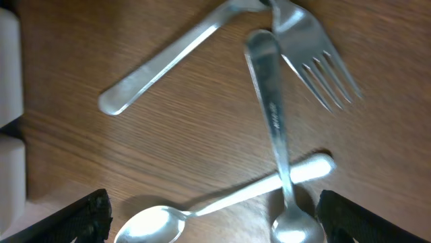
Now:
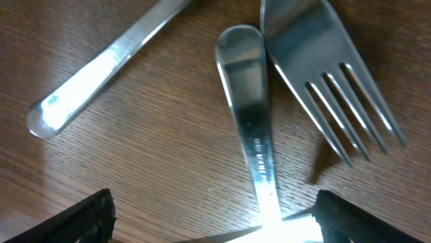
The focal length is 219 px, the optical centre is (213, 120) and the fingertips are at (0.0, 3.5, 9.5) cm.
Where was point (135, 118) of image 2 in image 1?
[184, 96]
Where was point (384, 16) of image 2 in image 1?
[347, 24]
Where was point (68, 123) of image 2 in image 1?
[130, 103]
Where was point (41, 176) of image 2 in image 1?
[101, 148]
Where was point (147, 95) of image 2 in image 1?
[193, 79]
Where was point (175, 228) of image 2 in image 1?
[209, 181]
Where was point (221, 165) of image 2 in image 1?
[247, 127]
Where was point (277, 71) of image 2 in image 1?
[283, 58]
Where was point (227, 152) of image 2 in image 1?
[251, 117]
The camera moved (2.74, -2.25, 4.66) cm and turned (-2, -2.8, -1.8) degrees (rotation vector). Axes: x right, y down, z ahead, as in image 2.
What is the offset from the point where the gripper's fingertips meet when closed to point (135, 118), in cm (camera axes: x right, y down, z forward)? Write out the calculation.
In image 1: (184, 96)
Lens distortion: small
Corrected for the turn = (184, 96) rotated by (2, 2.8, 1.8) degrees = (196, 88)
Disparity in x = 196 - 135 = 61 px
Pixels from centre = 196 - 213 = -17 px
Depth = (focal length * move right - pixels from centre * move ahead) / disparity = (219 * 2.74 - (-17) * 4.66) / 61 = (600.06 - (-79.22)) / 61 = 679.28 / 61 = 11.1 cm
Right of the camera = (x - centre x) * depth / focal length = (135 - 213) * 11.1 / 219 = -4.0 cm
Down from the camera = (y - centre y) * depth / focal length = (118 - 120) * 11.1 / 219 = -0.1 cm
From the fingertips = (right, down, depth) - fingertips = (-4.0, -0.1, 11.1) - (0.0, 3.5, 9.5) = (-4.0, -3.6, 1.6) cm
Between the fingers? no
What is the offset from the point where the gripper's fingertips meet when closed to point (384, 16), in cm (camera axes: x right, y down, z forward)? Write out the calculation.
In image 1: (347, 24)
Lens distortion: small
Corrected for the turn = (347, 24) rotated by (2, 2.8, 1.8) degrees = (368, 16)
Disparity in x = 368 - 384 = -16 px
Pixels from centre = 368 - 213 = 155 px
Depth = (focal length * move right - pixels from centre * move ahead) / disparity = (219 * 2.74 - 155 * 4.66) / (-16) = (600.06 - 722.3) / (-16) = -122.24 / (-16) = 7.6 cm
Right of the camera = (x - centre x) * depth / focal length = (384 - 213) * 7.6 / 219 = 5.9 cm
Down from the camera = (y - centre y) * depth / focal length = (16 - 120) * 7.6 / 219 = -3.6 cm
From the fingertips = (right, down, depth) - fingertips = (5.9, -3.6, 7.6) - (0.0, 3.5, 9.5) = (5.9, -7.1, -1.9) cm
Between the fingers? no
